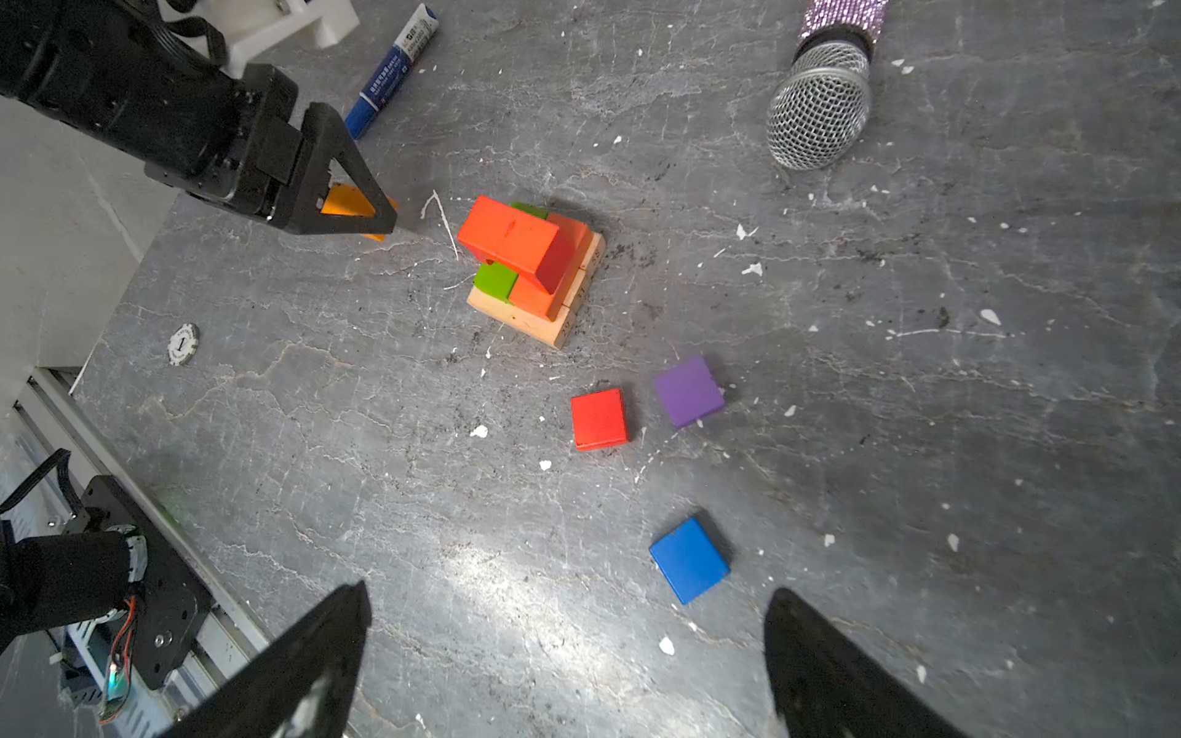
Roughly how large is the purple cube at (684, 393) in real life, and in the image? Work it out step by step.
Actual size ≈ 3.1 cm
Endpoints: (663, 405), (715, 378)
Apparent size = sqrt((715 - 663)^2 + (405 - 378)^2) = 59 px
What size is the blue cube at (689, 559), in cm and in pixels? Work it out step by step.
Actual size ≈ 3.0 cm
Endpoints: (665, 577), (713, 543)
Apparent size = sqrt((713 - 665)^2 + (577 - 543)^2) = 59 px
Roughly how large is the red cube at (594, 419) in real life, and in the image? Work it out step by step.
Actual size ≈ 3.1 cm
Endpoints: (573, 424), (625, 414)
Apparent size = sqrt((625 - 573)^2 + (424 - 414)^2) = 53 px
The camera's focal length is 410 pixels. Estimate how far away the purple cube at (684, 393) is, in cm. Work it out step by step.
Depth = focal length * actual size / apparent size = 410 * 3.1 / 59 = 21.5 cm
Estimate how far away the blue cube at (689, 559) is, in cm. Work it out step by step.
Depth = focal length * actual size / apparent size = 410 * 3.0 / 59 = 20.8 cm
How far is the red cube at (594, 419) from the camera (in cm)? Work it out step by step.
Depth = focal length * actual size / apparent size = 410 * 3.1 / 53 = 24.0 cm
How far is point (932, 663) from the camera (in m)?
0.184
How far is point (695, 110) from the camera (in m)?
0.282
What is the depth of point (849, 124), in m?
0.212
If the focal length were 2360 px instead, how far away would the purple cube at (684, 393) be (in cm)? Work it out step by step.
Depth = focal length * actual size / apparent size = 2360 * 3.1 / 59 = 124.0 cm
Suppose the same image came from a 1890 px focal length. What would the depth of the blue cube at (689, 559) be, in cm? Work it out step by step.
Depth = focal length * actual size / apparent size = 1890 * 3.0 / 59 = 96.1 cm
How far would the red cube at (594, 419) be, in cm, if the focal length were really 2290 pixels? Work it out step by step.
Depth = focal length * actual size / apparent size = 2290 * 3.1 / 53 = 133.9 cm
